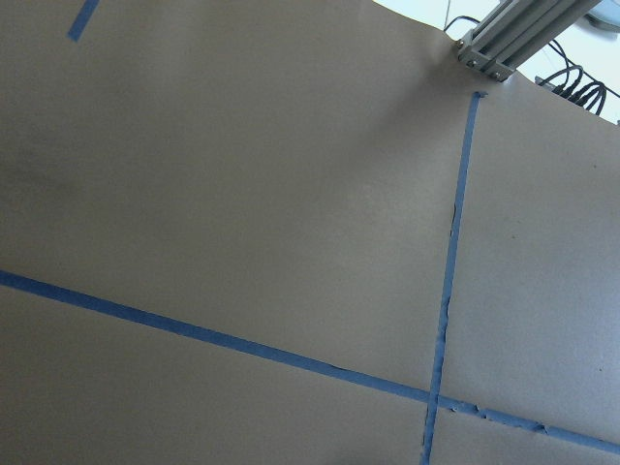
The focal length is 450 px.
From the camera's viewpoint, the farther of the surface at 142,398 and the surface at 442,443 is the surface at 442,443.
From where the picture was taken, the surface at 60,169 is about 35.5 centimeters away.
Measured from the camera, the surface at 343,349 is 39.4 centimeters away.
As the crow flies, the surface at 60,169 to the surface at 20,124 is 4.7 centimeters.
